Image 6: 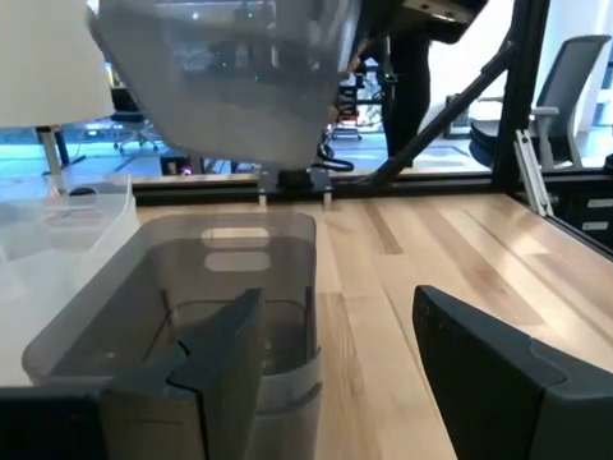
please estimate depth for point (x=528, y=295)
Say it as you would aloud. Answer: Seventeen inches
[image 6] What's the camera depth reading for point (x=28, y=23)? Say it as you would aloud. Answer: Sixteen inches
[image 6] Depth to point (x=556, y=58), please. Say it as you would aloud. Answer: Ninety-six inches
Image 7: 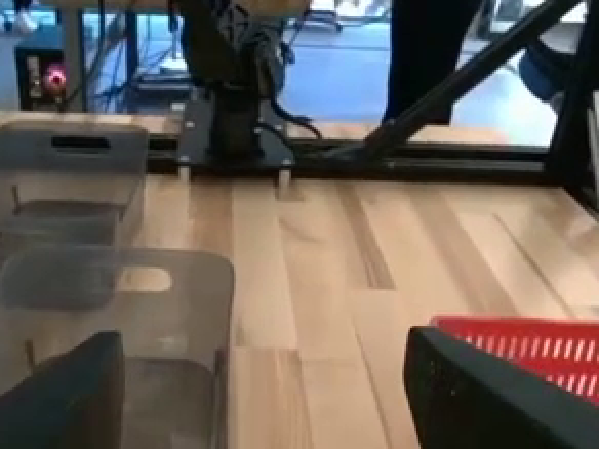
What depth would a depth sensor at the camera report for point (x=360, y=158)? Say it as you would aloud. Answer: Thirty inches
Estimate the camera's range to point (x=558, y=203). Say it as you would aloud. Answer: Thirty inches
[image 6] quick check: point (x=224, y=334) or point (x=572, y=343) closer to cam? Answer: Point (x=224, y=334)
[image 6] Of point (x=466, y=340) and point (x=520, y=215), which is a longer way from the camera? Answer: Point (x=520, y=215)
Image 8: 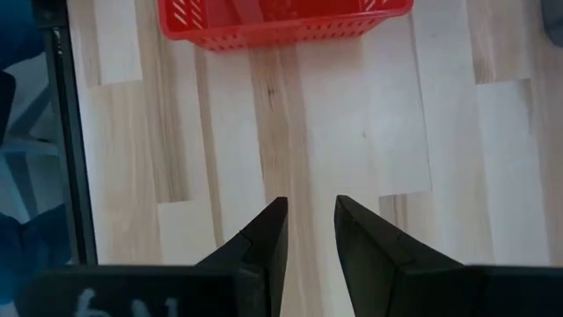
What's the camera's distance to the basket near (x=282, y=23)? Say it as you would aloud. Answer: Seven inches
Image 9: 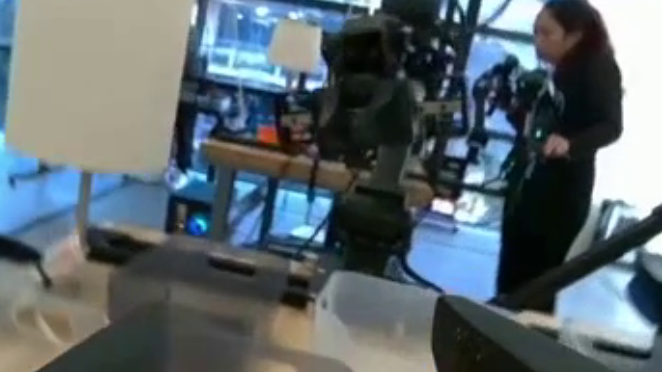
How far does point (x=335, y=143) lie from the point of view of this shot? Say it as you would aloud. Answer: Twenty-two inches
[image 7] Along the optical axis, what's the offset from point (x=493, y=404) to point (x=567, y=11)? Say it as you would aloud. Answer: Twenty-five inches
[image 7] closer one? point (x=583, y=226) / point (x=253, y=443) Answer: Point (x=253, y=443)
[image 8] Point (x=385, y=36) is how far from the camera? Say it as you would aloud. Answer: Nine inches
